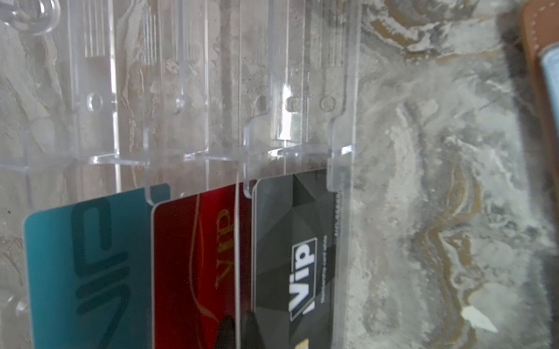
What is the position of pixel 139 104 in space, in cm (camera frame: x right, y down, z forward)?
(-8.6, -4.0, 18.0)

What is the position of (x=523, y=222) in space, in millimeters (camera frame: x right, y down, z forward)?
(91, 16, 135)

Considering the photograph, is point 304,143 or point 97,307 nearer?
point 97,307

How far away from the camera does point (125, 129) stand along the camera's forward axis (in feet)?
0.611

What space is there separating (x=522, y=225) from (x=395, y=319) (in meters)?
0.063

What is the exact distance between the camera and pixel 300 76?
14.9 centimetres

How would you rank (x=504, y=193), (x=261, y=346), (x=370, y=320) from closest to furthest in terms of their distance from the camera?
(x=261, y=346), (x=504, y=193), (x=370, y=320)

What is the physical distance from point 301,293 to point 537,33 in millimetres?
122

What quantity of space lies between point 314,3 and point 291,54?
0.023 m

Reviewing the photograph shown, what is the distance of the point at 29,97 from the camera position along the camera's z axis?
210mm

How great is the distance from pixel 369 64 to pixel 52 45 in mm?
208

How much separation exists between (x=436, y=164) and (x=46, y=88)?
24.7 cm

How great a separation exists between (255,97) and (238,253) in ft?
0.245

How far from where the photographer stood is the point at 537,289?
0.452 ft

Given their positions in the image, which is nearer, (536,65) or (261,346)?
(261,346)

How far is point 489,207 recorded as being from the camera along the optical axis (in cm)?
13.7

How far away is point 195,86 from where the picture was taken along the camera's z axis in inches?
6.55

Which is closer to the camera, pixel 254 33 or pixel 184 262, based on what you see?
pixel 184 262

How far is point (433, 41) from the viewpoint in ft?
0.432

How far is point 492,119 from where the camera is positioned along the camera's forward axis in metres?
0.131

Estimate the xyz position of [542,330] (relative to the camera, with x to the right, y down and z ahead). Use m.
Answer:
(0.099, 0.055, 0.140)

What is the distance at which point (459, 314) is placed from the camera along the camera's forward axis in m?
0.148

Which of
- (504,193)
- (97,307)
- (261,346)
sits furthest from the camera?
(504,193)
